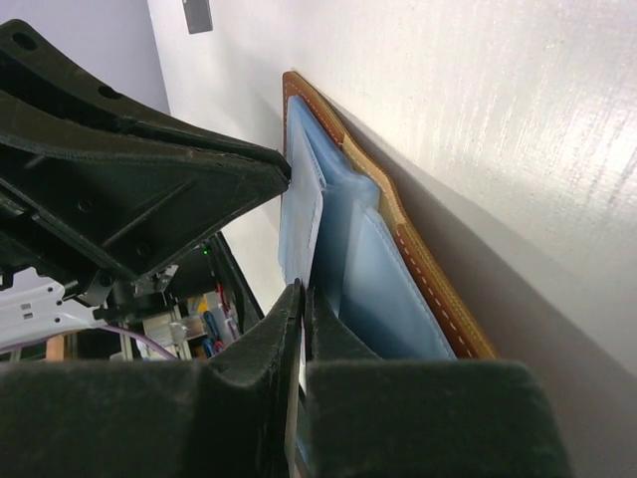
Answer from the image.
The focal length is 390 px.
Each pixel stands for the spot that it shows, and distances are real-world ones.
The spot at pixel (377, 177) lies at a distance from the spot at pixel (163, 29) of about 457 mm.
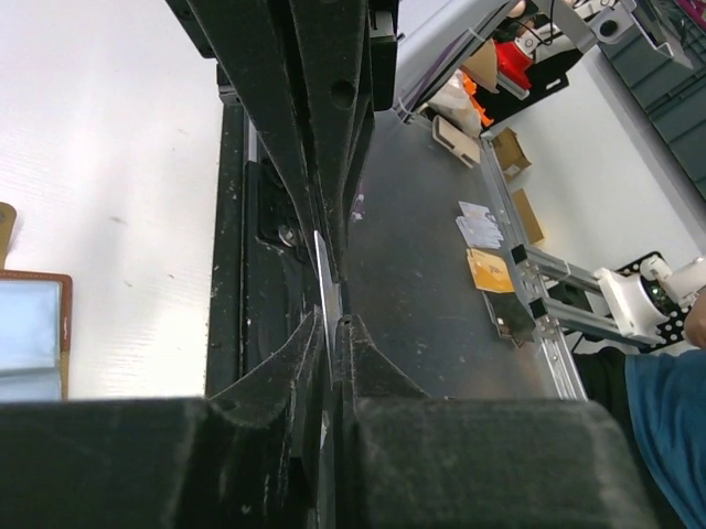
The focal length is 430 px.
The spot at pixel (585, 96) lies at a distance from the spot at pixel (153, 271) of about 2445 mm.
